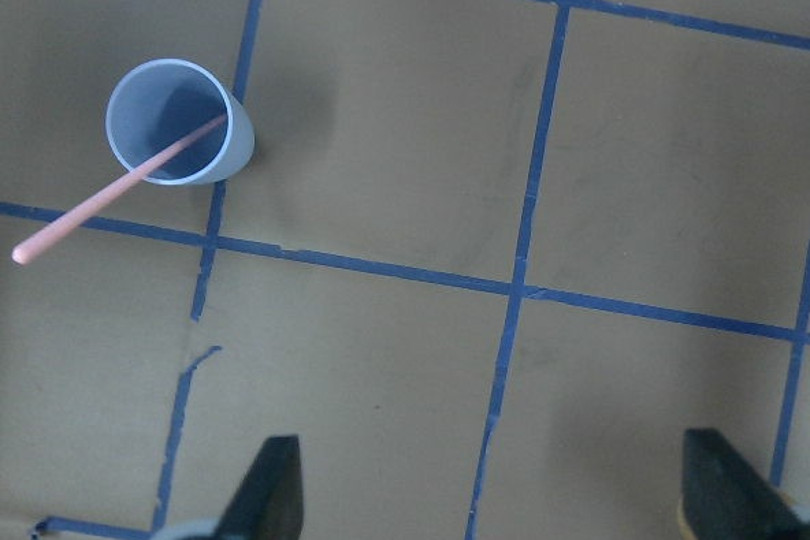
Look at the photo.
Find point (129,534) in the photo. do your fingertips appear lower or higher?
higher
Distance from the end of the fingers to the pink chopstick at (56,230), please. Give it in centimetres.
24.9
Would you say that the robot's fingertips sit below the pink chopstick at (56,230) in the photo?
yes
